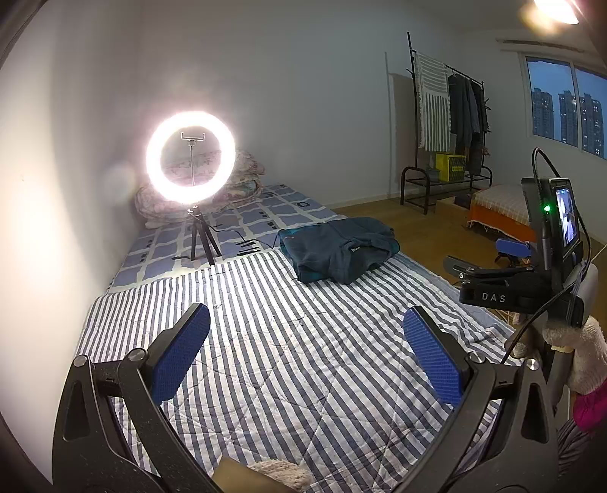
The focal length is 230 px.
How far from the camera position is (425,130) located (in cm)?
180.6

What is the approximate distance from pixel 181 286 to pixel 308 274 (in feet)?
1.231

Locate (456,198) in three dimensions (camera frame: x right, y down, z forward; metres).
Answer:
(1.452, -0.420, 1.851)

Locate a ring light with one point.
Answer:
[191,157]

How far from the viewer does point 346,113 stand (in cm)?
184.6

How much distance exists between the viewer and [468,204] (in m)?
1.691

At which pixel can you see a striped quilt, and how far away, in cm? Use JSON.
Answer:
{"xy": [342, 334], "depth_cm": 43.1}

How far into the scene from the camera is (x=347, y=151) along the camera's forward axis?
1989 millimetres

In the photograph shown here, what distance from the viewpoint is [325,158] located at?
192.8 centimetres

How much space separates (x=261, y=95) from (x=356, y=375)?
1.833m

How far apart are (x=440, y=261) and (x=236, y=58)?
6.540ft

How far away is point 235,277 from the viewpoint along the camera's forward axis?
0.634 metres

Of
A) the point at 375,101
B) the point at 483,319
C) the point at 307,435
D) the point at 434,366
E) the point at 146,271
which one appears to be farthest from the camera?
the point at 375,101

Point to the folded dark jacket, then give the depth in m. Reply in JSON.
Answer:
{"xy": [338, 248], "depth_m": 0.602}

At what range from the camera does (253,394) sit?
31.1 cm

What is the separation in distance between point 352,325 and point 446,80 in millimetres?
2670

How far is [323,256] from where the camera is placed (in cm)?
59.7

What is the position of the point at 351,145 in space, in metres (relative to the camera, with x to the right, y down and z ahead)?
(0.439, -0.891, 1.985)

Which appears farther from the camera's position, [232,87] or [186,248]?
[232,87]

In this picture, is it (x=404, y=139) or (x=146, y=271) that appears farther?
(x=404, y=139)
